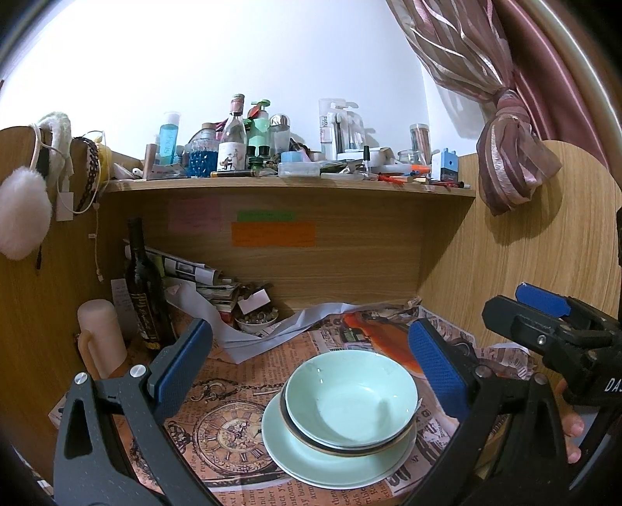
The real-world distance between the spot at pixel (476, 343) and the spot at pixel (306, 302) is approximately 428 mm.
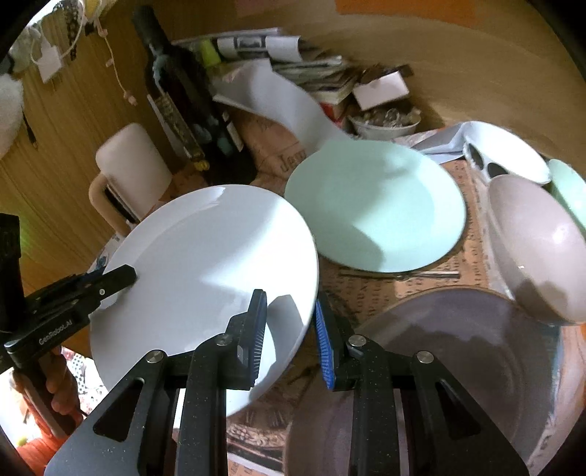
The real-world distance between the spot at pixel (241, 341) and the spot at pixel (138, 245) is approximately 172 mm.
